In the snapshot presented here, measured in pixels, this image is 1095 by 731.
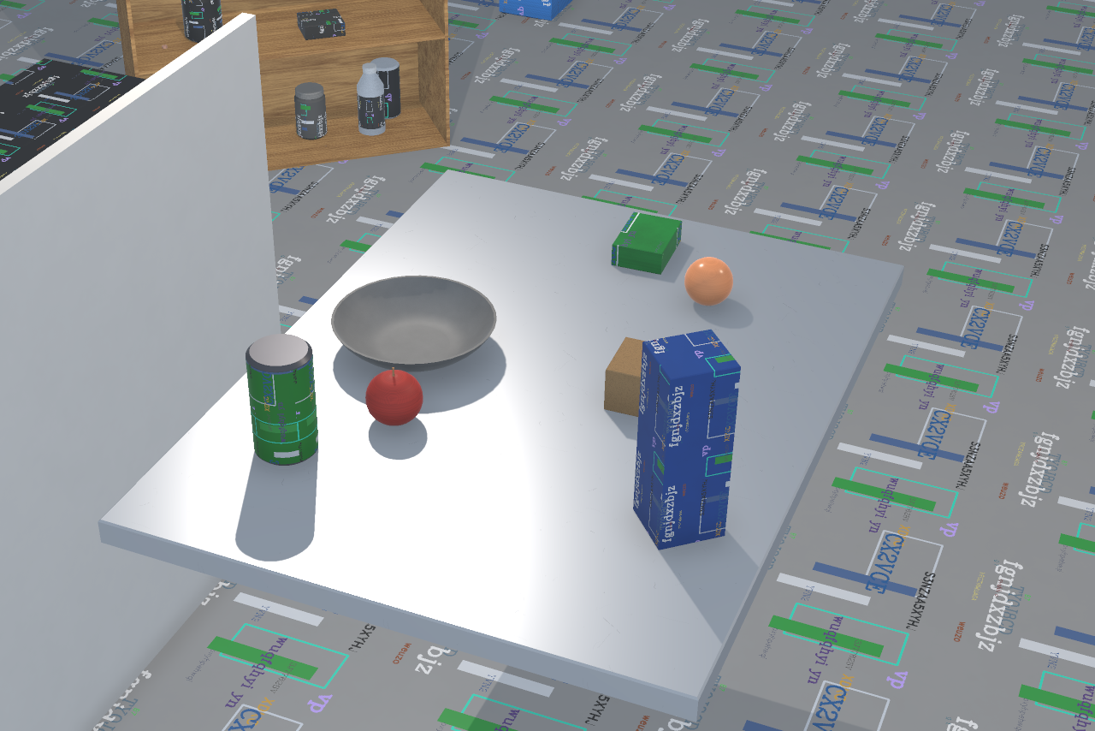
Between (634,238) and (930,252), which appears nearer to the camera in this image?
(634,238)

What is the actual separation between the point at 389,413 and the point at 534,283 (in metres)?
0.344

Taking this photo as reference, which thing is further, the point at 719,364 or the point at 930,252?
the point at 930,252

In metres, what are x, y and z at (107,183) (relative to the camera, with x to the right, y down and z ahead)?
(-0.525, -0.217, 2.092)

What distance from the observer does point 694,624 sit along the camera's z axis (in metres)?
1.596

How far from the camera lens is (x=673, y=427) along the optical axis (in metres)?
1.602

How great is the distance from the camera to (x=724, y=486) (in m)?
1.664

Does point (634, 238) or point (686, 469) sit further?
point (634, 238)

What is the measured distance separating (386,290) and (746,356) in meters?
0.417

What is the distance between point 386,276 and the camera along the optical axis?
2093mm

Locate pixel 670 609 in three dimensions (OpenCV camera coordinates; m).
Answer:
(0.113, 0.224, 1.612)

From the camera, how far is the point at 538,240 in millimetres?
2171

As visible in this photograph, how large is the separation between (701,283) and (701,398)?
17.34 inches

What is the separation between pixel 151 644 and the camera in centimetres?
245.4

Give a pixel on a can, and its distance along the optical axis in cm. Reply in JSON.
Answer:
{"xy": [282, 399], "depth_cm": 173.1}

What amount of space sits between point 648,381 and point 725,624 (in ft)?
0.763

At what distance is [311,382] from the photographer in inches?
68.83

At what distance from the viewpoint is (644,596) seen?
1.626 m
